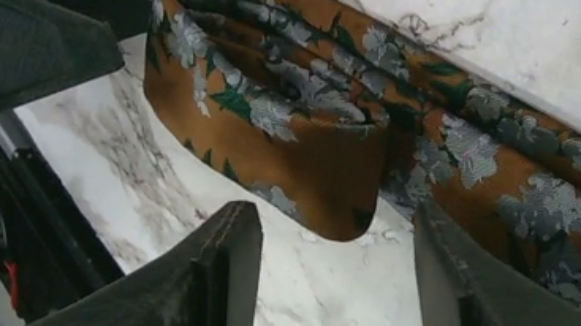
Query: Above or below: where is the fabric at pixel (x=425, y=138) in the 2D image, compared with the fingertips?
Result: The fabric at pixel (x=425, y=138) appears above the fingertips in the 2D image.
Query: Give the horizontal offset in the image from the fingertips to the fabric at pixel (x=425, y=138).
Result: Laterally, the fabric at pixel (x=425, y=138) lies away from the gripper tips by 0.025 metres to the right.
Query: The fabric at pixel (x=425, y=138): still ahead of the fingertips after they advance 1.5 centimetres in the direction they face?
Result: Yes.
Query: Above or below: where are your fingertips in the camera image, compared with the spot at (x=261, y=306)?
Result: The fingertips appear above the spot at (x=261, y=306) in the camera image.
